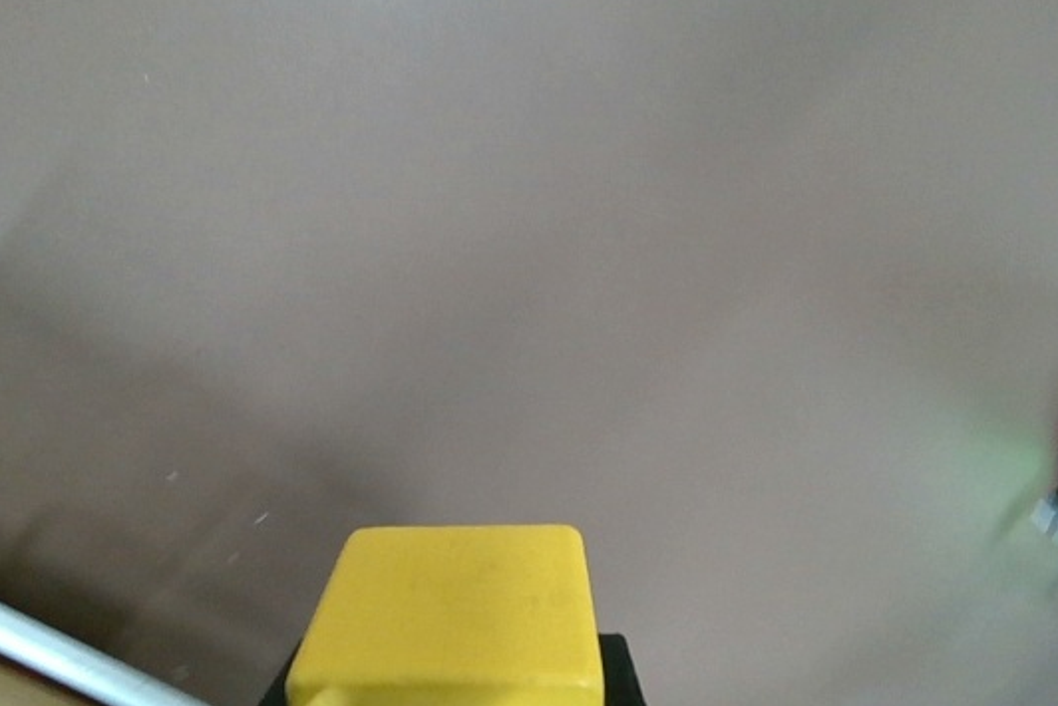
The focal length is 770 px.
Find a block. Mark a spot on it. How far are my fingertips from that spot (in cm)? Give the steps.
Where the fingertips would meet: at (461, 673), depth ≈ 16.4 cm
Block: at (448, 677), depth ≈ 11.8 cm
Forward = object depth - fingertip depth = 11.8 - 16.4 = -4.6 cm
Right of the fingertips ≈ 0.1 cm
Down from the fingertips ≈ -1.6 cm
Straight-line distance = sqrt(forward^2 + right^2 + down^2) = sqrt((-4.6)^2 + 0.1^2 + (-1.6)^2) = 4.9 cm
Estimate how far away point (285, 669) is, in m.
0.137
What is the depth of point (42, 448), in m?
0.416
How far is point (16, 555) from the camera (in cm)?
43.5
